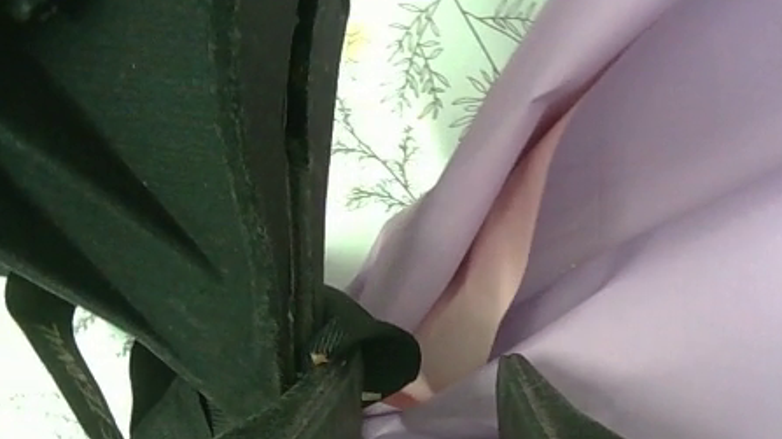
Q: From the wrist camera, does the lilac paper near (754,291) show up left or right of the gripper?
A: Right.
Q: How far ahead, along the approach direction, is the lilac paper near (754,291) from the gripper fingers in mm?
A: 9 mm.
